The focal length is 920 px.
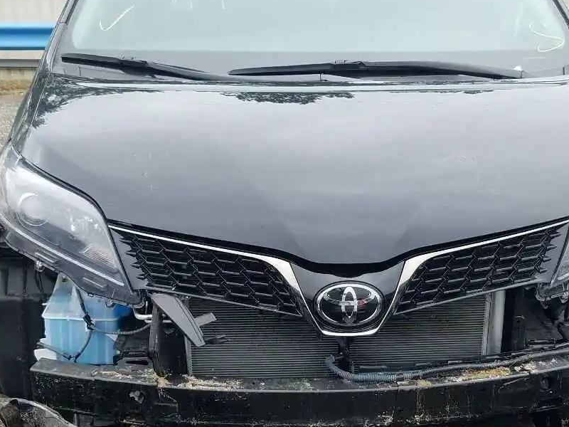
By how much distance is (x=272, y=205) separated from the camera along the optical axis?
7.67 ft

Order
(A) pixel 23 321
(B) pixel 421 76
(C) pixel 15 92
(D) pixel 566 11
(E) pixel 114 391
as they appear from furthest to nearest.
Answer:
(C) pixel 15 92 > (D) pixel 566 11 > (B) pixel 421 76 > (A) pixel 23 321 > (E) pixel 114 391

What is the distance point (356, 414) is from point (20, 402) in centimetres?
80

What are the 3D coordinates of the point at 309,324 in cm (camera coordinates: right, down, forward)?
(6, 28, 228)

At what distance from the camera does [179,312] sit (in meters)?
2.30

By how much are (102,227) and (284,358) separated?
1.89ft

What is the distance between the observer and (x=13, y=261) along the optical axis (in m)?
2.69

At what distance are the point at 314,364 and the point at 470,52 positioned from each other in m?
1.46

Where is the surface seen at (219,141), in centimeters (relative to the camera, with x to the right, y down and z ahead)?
(-18, -20, 259)

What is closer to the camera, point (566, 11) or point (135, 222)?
point (135, 222)

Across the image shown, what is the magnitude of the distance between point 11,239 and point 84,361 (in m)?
0.38

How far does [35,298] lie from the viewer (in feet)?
8.56

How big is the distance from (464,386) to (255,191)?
72 centimetres

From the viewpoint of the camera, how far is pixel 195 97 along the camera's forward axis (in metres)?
2.90

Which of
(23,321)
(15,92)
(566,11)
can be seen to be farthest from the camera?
(15,92)

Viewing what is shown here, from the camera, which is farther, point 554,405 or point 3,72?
point 3,72

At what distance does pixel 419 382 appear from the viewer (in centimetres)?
224

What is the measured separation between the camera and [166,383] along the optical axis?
2.21 metres

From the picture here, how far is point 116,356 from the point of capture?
96.2 inches

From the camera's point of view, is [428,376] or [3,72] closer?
[428,376]

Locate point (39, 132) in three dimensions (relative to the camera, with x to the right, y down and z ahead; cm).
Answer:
(-72, -23, 276)

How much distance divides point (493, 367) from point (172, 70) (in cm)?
150

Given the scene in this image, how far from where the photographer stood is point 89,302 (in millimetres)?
2500
